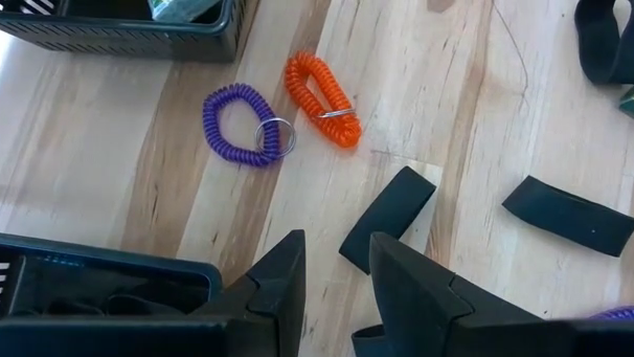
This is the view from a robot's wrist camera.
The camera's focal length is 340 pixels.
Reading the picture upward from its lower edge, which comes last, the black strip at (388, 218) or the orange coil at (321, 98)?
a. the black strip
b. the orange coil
b
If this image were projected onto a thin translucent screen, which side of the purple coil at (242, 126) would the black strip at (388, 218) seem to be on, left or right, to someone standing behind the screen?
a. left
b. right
a
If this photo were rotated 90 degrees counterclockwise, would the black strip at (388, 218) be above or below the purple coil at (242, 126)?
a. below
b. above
b
